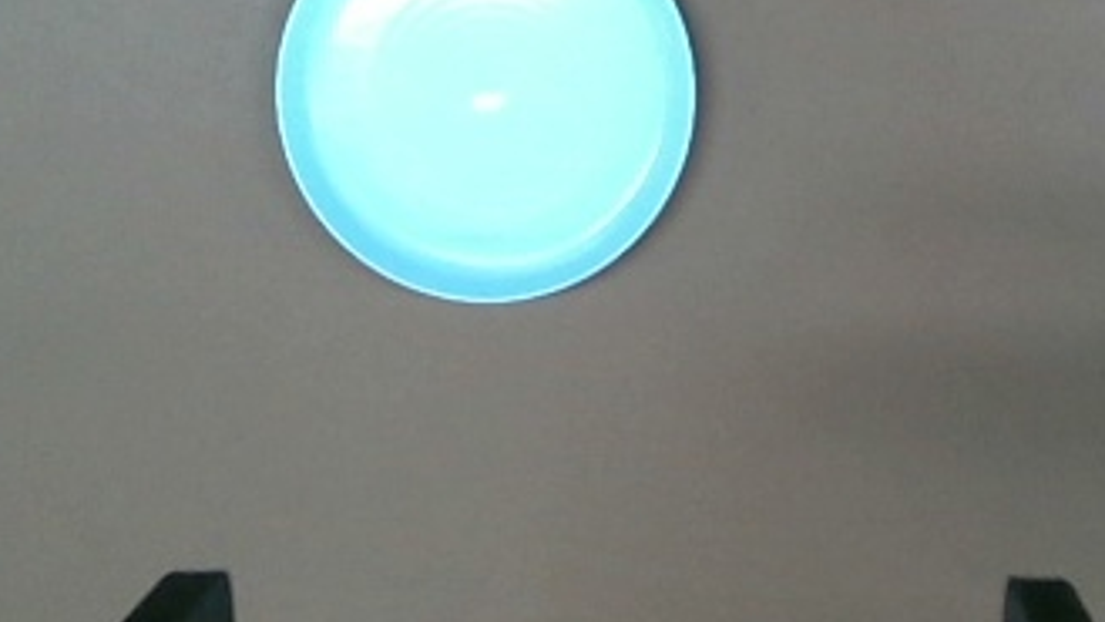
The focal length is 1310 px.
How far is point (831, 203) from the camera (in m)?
0.597
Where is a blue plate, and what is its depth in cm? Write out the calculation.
Position in the image: (481, 58)
Opposite edges: (277, 92), (693, 92)
Apparent span = 693 - 277 = 416 px
True span ≈ 18.6 cm
Distance from the camera = focal length * true span / apparent span = 1310 * 18.6 / 416 = 58.6 cm
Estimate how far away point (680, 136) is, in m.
0.583
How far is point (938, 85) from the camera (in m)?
0.593
